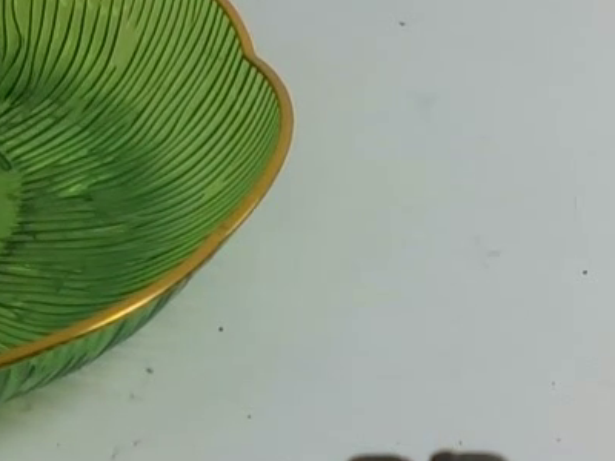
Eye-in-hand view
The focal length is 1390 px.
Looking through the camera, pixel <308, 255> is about 39.7 cm away.
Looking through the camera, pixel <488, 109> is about 47.4 cm away.
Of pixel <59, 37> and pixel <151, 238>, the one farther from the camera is pixel <59, 37>.
